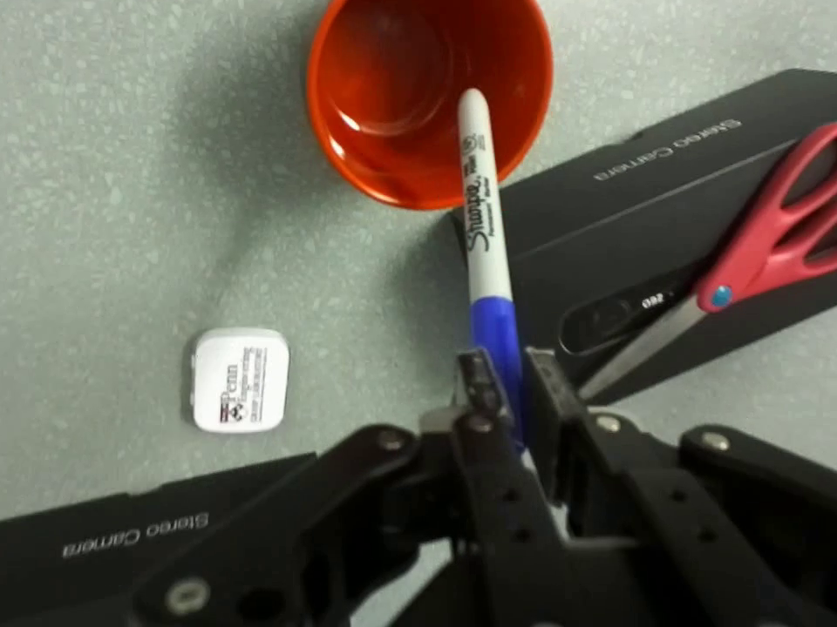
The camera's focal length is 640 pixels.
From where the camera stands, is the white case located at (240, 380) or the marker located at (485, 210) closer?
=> the marker
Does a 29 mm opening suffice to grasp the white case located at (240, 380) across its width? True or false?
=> false
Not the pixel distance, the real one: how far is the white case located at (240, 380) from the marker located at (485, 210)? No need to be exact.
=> 19 cm
